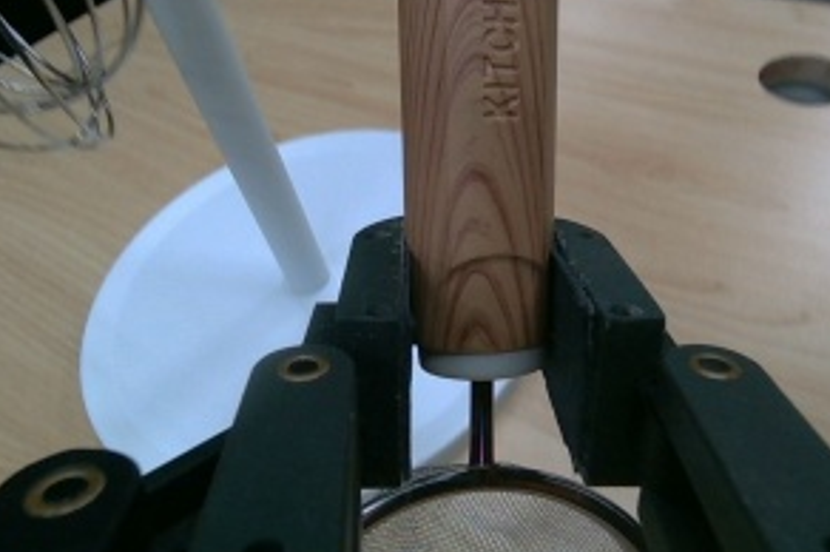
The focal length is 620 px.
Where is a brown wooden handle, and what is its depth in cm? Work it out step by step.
Location: (478, 126)
Opposite edges: (405, 146), (552, 146)
Apparent span = 552 - 405 = 147 px
Actual span ≈ 2.2 cm
Distance = focal length · actual span / apparent span = 620 · 2.2 / 147 = 9.3 cm
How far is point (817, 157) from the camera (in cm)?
30.0
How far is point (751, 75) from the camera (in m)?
0.349
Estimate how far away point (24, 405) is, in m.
0.268
